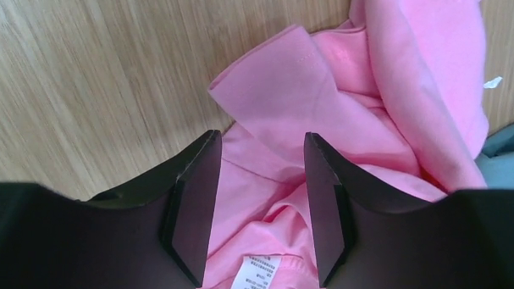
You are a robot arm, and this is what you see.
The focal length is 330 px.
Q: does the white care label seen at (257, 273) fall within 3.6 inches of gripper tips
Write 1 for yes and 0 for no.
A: 0
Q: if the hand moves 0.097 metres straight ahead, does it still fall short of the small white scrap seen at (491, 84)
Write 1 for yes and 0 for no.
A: 1
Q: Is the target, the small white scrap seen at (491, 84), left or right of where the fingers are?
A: right
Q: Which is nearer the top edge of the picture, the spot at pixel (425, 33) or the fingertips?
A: the spot at pixel (425, 33)
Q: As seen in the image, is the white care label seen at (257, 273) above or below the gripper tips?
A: below
